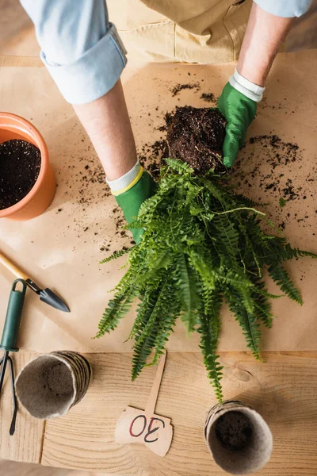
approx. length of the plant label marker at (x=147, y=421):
17.8 cm.
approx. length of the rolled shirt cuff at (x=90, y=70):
11.2 cm.
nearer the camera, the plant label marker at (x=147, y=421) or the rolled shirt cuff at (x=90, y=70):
The rolled shirt cuff.
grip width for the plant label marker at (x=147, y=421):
10.0 cm.
